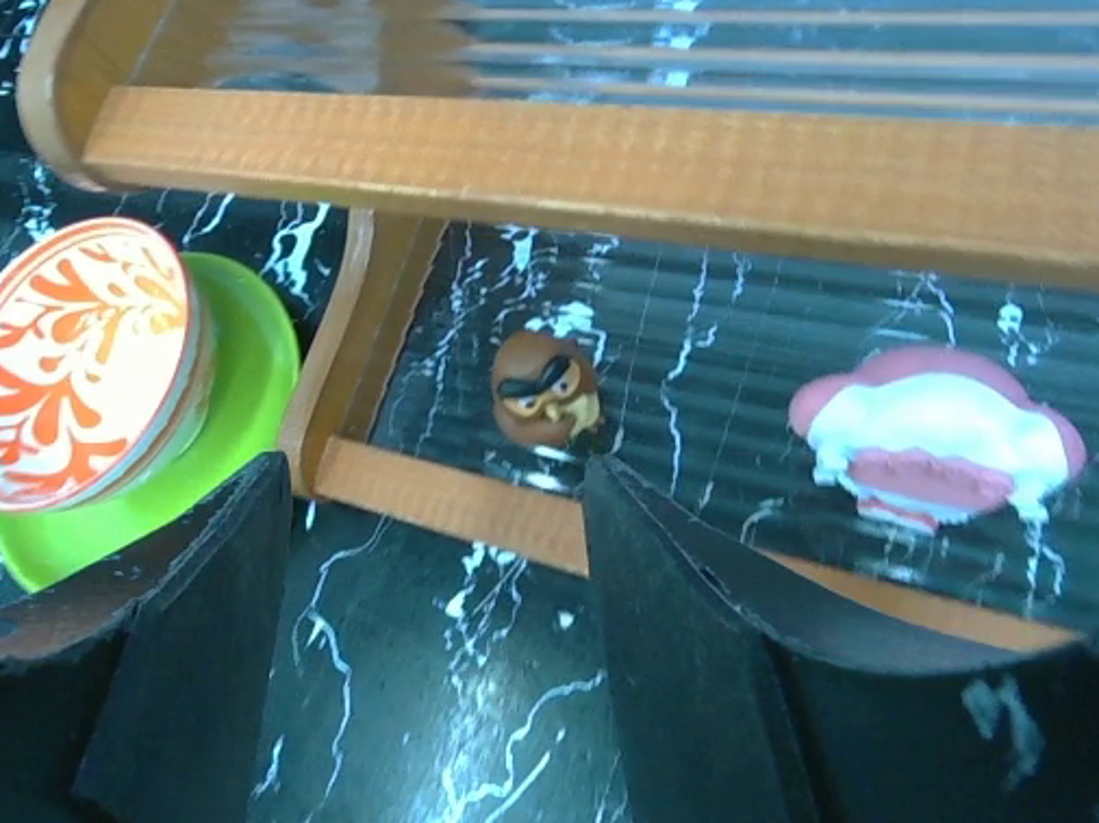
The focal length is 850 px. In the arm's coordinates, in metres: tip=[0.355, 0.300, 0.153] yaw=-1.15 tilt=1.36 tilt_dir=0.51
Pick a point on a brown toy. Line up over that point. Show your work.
Brown toy: pixel (546, 376)
Spot straight below the gripper: (610, 616)
Gap right in the picture ≈ 0.002 m
Gap up in the picture ≈ 0.052 m
Picture right, in the arm's axes = (cos(yaw), sin(yaw)) = (cos(-1.15), sin(-1.15)) = (0.408, -0.913)
Picture up, in the arm's axes = (-sin(yaw), cos(yaw)) = (0.913, 0.408)
Move = gap right · picture right + gap up · picture up = 0.002 · (0.408, -0.913) + 0.052 · (0.913, 0.408) = (0.048, 0.019) m
Target = tip + move = (0.355, 0.300) + (0.048, 0.019) = (0.403, 0.319) m
Distance to move = √(0.048² + 0.019²) = 0.052 m
Lined up already (within 0.02 m)? 0.052 ≥ 0.02, so no
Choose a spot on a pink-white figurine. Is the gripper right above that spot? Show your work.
Pink-white figurine: pixel (930, 431)
Spot straight below the gripper: (610, 616)
Gap right in the picture ≈ 0.087 m
Gap up in the picture ≈ 0.018 m
Picture right, in the arm's axes = (cos(yaw), sin(yaw)) = (cos(-1.15), sin(-1.15)) = (0.408, -0.913)
Picture up, in the arm's axes = (-sin(yaw), cos(yaw)) = (0.913, 0.408)
Move = gap right · picture right + gap up · picture up = 0.087 · (0.408, -0.913) + 0.018 · (0.913, 0.408) = (0.052, -0.072) m
Target = tip + move = (0.355, 0.300) + (0.052, -0.072) = (0.407, 0.228) m
Distance to move = √(0.052² + (-0.072)²) = 0.089 m
Lined up (within 0.02 m)? 0.089 ≥ 0.02, so no
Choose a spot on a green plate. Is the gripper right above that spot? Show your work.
Green plate: pixel (42, 546)
Spot straight below the gripper: (610, 616)
Gap right in the picture ≈ -0.221 m
Gap up in the picture ≈ 0.041 m
Picture right, in the arm's axes = (cos(yaw), sin(yaw)) = (cos(-1.15), sin(-1.15)) = (0.408, -0.913)
Picture up, in the arm's axes = (-sin(yaw), cos(yaw)) = (0.913, 0.408)
Move = gap right · picture right + gap up · picture up = -0.221 · (0.408, -0.913) + 0.041 · (0.913, 0.408) = (-0.053, 0.219) m
Target = tip + move = (0.355, 0.300) + (-0.053, 0.219) = (0.302, 0.519) m
Distance to move = √((-0.053)² + 0.219²) = 0.225 m
Lined up (within 0.02 m)? 0.225 ≥ 0.02, so no
